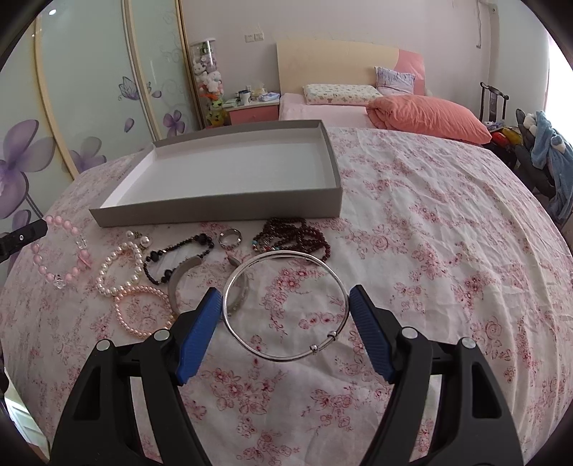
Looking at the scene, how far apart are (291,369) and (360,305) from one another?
0.217 feet

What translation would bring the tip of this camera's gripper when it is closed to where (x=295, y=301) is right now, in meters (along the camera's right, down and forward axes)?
(0.006, 0.014, 0.027)

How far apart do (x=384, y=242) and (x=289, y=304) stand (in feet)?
0.332

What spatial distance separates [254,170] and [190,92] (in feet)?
7.140

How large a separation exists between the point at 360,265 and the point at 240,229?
0.382 feet

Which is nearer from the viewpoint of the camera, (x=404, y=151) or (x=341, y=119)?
(x=404, y=151)

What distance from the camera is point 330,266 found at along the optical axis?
17.5 cm

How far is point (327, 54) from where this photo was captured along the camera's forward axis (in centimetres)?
153.0

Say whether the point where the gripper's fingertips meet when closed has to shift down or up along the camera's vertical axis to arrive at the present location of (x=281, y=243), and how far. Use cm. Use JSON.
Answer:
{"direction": "up", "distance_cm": 2.7}

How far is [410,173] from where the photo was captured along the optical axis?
261mm

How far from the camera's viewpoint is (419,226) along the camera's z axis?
0.636 ft

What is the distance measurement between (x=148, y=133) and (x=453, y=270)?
1.763 m

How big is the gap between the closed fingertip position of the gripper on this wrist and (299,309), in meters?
0.030

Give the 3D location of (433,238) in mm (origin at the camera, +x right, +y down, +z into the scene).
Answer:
(145, 5, 184)

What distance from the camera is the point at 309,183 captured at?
0.254 metres

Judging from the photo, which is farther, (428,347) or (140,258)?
(140,258)

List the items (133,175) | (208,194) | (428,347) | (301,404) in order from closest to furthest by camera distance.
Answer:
(428,347)
(301,404)
(208,194)
(133,175)

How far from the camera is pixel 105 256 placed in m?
0.202

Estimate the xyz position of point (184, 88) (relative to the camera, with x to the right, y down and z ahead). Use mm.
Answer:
(-973, -1392, 1630)

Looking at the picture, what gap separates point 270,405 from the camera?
0.104 meters

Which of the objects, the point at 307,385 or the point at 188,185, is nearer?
the point at 307,385

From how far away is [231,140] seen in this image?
35.7cm

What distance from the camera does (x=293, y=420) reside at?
0.096 meters

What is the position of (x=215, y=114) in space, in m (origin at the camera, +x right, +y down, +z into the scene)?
(-0.679, -1.137, 1.845)

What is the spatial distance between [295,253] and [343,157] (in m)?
0.194

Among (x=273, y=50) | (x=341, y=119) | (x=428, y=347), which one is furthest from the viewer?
(x=273, y=50)

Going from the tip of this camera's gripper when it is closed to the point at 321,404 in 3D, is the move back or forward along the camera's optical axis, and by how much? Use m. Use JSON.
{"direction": "back", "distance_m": 0.027}
